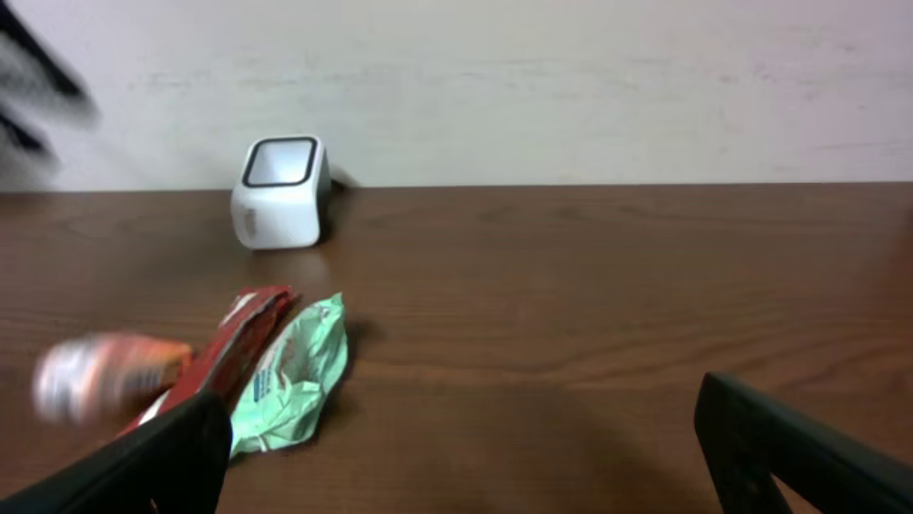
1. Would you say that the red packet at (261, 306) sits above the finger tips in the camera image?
Yes.
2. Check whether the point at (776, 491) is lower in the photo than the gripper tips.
Yes.
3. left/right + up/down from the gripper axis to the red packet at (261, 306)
In the gripper frame, pointing the fingers straight at the red packet at (261, 306) calls for a shift of 5.9 in to the left and 4.5 in down.
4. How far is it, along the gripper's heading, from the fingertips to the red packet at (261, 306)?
In the pointing direction, the distance still to close between the jaws and the red packet at (261, 306) is 9.4 in.
